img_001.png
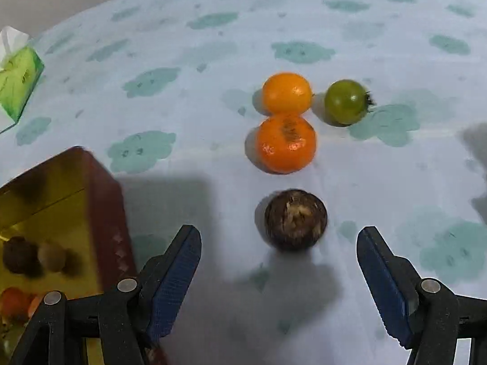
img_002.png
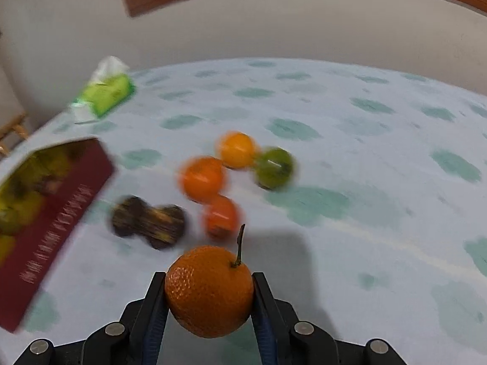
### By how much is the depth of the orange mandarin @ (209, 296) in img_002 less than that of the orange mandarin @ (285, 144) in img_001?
8.0 centimeters.

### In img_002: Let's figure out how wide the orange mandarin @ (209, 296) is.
3.6 centimeters.

